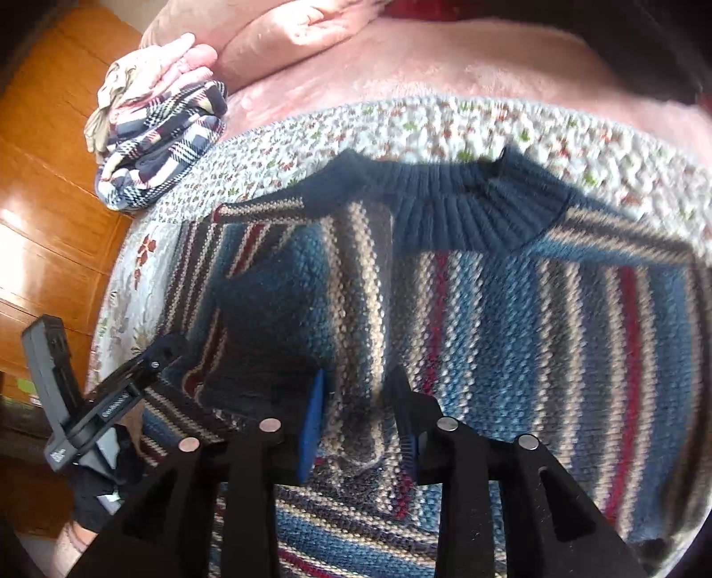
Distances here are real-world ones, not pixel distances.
The spot at 167,176 and the spot at 235,328 are 39.6cm apart.
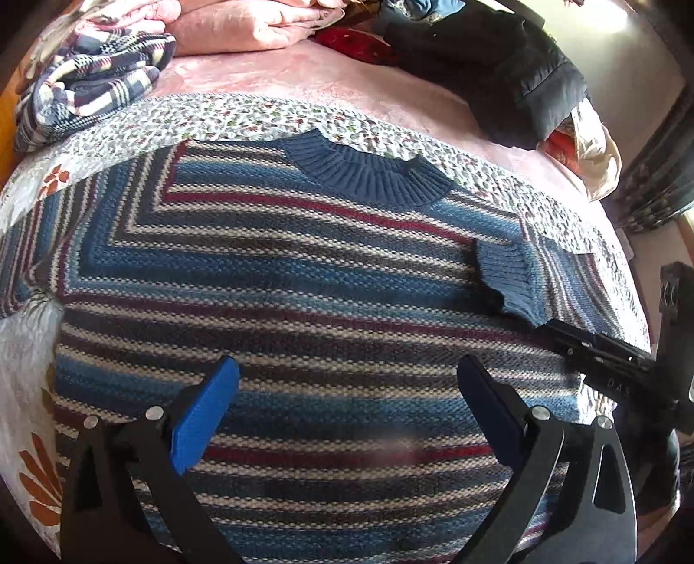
The spot at 431,196 and the spot at 149,119 are 39.3cm apart.
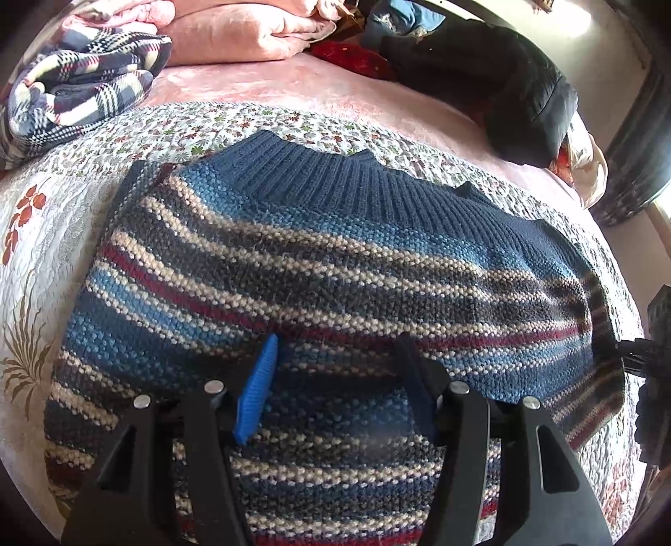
The spot at 179,120 and the spot at 324,109 are 19.1cm apart.
